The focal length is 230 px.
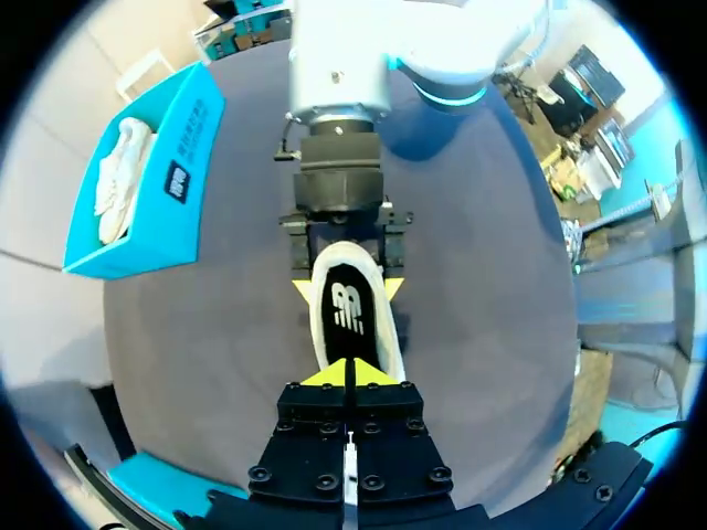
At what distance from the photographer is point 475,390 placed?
269 millimetres

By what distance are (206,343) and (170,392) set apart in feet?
0.460

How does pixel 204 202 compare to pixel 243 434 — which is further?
pixel 204 202

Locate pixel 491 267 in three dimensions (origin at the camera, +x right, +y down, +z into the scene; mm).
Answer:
(202, -4, 297)

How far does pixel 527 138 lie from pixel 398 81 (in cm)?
30.5

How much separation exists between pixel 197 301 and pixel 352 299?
0.237 metres

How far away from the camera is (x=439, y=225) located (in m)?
0.307

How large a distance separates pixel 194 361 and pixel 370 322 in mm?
274

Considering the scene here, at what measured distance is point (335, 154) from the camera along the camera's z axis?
0.170m

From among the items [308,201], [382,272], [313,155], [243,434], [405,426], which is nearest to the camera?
[405,426]

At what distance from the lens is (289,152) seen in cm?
20.7

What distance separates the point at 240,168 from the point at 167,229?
0.159 meters

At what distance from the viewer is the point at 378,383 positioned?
0.091 metres

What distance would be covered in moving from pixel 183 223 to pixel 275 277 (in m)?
0.165

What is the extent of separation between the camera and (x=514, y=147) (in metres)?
0.332

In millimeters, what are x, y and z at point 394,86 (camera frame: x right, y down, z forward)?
(87, -368, 356)

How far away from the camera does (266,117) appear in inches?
13.66

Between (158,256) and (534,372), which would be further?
(534,372)

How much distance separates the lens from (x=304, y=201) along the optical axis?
0.153 m

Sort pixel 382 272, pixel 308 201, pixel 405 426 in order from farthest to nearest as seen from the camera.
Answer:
pixel 382 272, pixel 308 201, pixel 405 426

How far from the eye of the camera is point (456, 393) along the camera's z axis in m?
0.270

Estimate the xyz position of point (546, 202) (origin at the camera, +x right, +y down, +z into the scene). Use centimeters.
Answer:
(36.7, -12.8, 31.3)

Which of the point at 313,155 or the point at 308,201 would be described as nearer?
the point at 308,201
